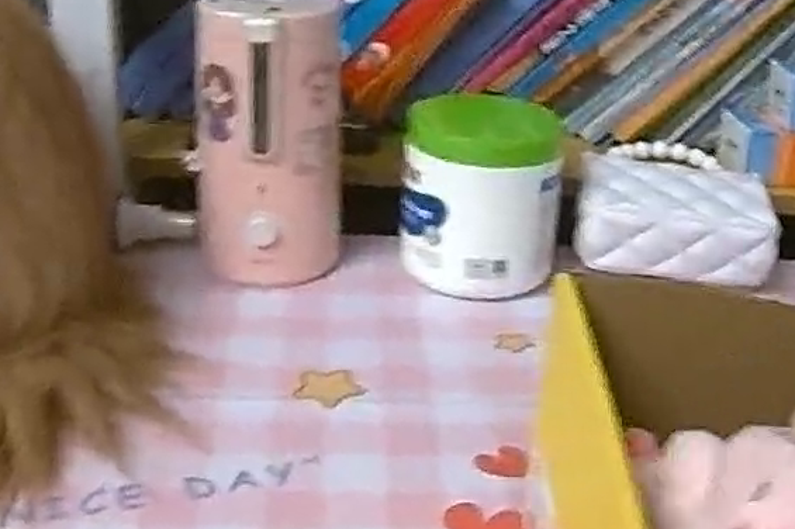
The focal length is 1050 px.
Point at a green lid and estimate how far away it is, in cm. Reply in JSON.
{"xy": [484, 132], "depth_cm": 58.4}
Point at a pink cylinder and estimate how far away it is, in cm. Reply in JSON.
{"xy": [266, 135], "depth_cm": 56.7}
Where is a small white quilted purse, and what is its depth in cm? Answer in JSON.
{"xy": [674, 227], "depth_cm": 61.7}
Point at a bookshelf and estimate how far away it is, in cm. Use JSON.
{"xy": [678, 21], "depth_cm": 70.5}
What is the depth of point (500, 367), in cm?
55.5
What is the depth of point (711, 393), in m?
0.409
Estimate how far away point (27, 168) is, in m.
0.467
